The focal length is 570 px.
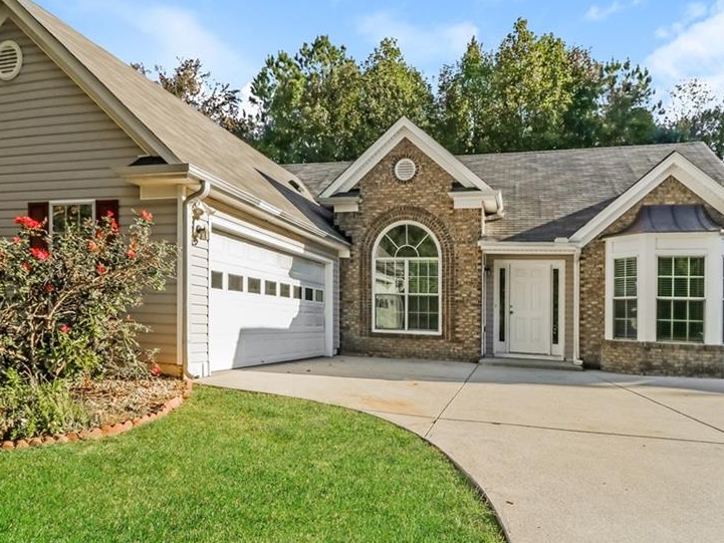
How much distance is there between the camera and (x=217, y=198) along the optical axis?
29.1ft

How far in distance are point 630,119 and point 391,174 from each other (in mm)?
19454

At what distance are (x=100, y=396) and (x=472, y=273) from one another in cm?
882

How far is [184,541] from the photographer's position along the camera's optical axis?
336 centimetres

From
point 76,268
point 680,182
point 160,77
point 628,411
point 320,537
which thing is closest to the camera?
point 320,537

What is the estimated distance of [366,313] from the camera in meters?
13.9

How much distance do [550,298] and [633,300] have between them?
2123 mm

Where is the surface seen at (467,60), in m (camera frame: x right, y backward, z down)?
(5.57, -30.13, -11.25)

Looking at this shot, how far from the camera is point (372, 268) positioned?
549 inches

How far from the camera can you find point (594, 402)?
811 cm

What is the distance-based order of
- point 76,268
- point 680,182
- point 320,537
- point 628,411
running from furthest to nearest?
point 680,182 > point 628,411 > point 76,268 > point 320,537

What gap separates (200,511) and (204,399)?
3282 mm

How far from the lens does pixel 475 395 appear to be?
8329mm

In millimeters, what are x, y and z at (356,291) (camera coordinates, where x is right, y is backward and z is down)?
(-144, -13958, 481)

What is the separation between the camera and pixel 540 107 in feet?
92.2

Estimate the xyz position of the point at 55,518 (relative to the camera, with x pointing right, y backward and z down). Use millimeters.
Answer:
(-1968, -3576, 1583)

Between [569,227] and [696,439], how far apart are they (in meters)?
8.08

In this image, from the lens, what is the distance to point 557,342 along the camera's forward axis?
538 inches

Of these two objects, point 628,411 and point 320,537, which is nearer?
point 320,537

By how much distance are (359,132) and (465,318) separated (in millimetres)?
18180

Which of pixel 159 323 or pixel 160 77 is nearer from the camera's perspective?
pixel 159 323

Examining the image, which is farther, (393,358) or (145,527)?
(393,358)

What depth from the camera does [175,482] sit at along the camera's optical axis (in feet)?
13.9
